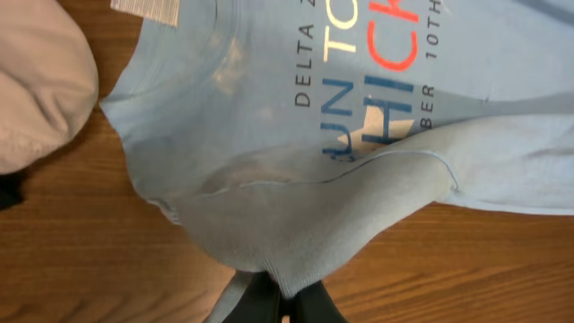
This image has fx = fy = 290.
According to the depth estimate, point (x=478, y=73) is 315 mm from the camera.
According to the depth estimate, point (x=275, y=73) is 257 mm from the camera.
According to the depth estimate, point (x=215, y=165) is 248 mm from the camera.
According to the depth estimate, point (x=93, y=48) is 219 mm from the camera.
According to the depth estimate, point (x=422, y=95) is 298 mm from the camera.
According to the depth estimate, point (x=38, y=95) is 146 mm from the camera.
